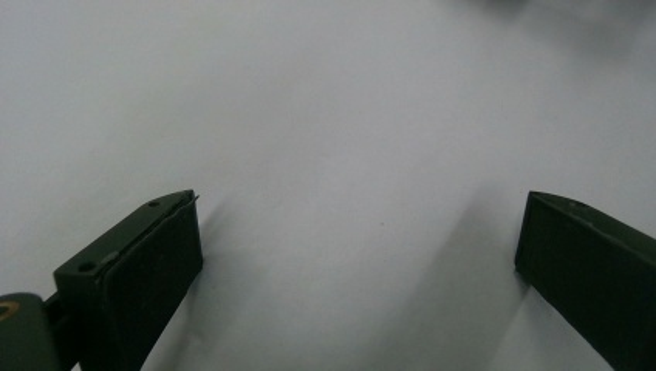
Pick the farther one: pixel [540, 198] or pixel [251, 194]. pixel [251, 194]
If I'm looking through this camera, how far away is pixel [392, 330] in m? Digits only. 0.091
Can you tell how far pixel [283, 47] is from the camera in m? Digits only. 0.128
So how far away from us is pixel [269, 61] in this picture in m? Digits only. 0.125
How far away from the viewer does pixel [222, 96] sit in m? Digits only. 0.119
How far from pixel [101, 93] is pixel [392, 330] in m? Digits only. 0.125
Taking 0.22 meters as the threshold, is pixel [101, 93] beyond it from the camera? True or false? False
